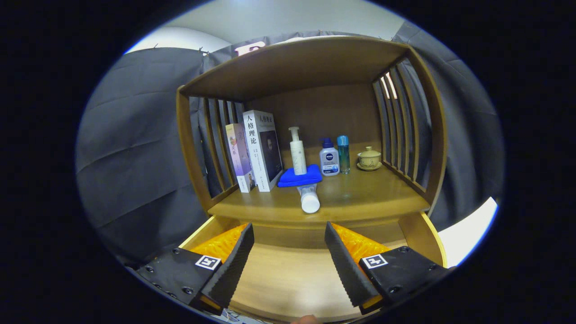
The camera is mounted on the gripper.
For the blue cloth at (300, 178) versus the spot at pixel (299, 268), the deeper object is the blue cloth at (300, 178).
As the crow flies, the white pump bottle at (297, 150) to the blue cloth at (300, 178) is 10.6 cm.
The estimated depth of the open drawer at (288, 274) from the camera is 22.9 cm.
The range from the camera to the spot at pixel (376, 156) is 42.8 cm.
